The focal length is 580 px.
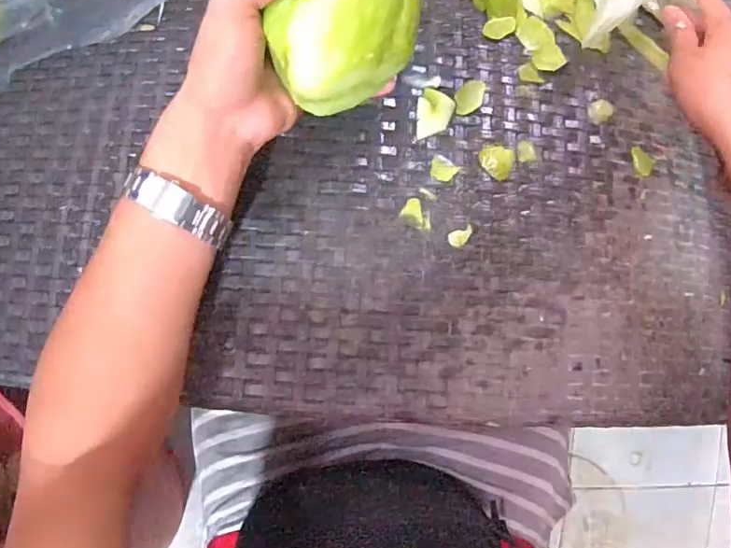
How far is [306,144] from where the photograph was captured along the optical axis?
38.9cm

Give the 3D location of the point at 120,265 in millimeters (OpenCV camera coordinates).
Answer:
(-132, -6, 294)

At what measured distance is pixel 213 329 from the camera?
0.36 meters

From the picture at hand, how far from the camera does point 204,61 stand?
289 millimetres

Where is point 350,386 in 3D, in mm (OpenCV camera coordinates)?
(-9, 72, 364)

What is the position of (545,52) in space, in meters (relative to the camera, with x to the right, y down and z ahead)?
(0.142, -0.175, 0.415)

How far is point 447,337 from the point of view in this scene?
373 millimetres

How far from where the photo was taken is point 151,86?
39.6 centimetres

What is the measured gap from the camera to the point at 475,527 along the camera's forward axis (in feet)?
1.56

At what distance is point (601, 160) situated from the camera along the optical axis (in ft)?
1.33

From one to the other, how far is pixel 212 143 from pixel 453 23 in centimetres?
22.7

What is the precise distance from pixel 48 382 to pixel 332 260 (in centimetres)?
19.4

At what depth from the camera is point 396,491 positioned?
494 millimetres

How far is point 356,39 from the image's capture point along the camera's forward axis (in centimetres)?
28.0

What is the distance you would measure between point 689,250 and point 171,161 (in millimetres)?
371
